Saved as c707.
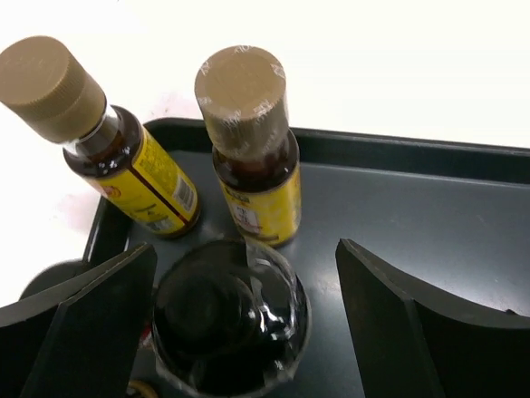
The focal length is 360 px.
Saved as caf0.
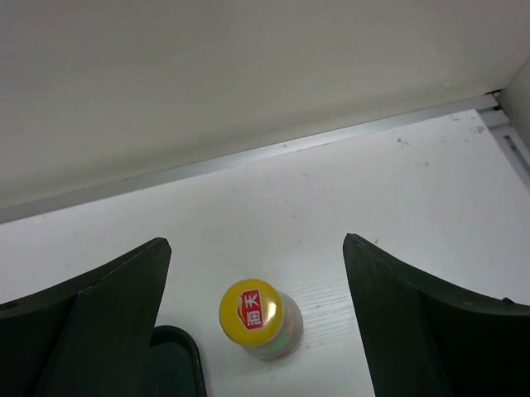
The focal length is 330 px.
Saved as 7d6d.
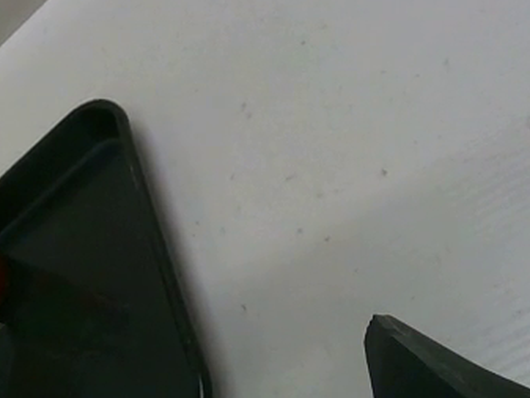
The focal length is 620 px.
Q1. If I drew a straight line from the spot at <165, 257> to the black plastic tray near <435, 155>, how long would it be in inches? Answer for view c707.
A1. 7.7

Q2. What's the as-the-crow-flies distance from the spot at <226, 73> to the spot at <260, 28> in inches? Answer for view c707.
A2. 8.9

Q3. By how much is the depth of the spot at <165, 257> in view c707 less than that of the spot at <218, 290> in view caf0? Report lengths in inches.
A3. 4.4

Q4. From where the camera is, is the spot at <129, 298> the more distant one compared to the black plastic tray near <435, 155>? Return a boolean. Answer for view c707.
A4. false

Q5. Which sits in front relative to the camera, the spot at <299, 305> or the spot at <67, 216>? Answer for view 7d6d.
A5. spot at <299, 305>

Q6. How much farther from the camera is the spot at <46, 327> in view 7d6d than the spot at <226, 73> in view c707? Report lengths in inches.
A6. 9.7

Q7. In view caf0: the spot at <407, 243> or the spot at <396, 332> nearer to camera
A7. spot at <396, 332>

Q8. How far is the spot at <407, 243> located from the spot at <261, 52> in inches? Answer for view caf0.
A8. 10.0

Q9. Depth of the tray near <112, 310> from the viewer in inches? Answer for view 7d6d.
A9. 13.0

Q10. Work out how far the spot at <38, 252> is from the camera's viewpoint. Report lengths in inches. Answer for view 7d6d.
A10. 15.3

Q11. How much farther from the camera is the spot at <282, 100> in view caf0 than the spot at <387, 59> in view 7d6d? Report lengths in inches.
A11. 3.0

